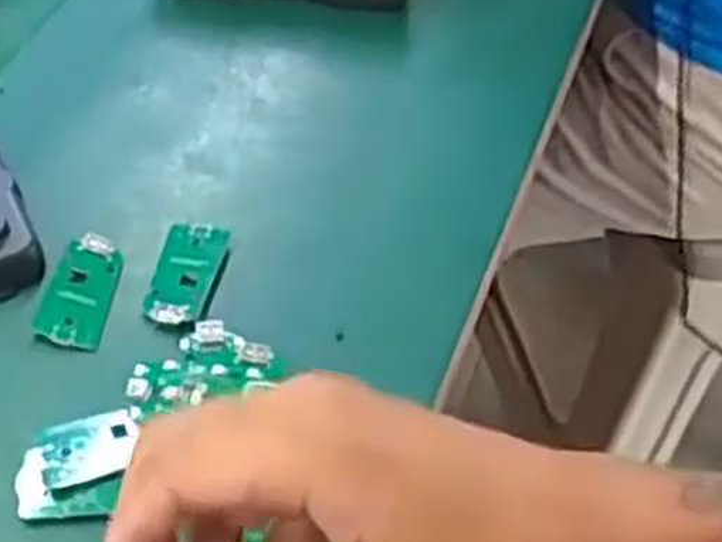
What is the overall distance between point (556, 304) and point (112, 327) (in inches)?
37.07

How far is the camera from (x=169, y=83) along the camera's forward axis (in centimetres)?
65.1

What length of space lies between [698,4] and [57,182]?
1.626ft

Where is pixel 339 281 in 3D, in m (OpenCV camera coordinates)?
(-0.014, 0.005, 0.600)

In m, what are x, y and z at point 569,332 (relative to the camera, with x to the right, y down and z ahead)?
(0.242, 0.072, 1.422)

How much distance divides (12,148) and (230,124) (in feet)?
0.41

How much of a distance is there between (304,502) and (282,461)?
1.1cm

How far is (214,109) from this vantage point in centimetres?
63.7

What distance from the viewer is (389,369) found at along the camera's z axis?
61.8 cm

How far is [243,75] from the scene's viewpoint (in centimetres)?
66.0

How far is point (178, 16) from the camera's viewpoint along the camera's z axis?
692mm

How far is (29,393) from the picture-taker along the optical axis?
1.612ft

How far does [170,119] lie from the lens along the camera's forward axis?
2.046 feet

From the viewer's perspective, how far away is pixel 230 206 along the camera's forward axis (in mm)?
580

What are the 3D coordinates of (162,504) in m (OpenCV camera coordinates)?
(-0.051, 0.059, 0.284)

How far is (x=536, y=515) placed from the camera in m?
0.30
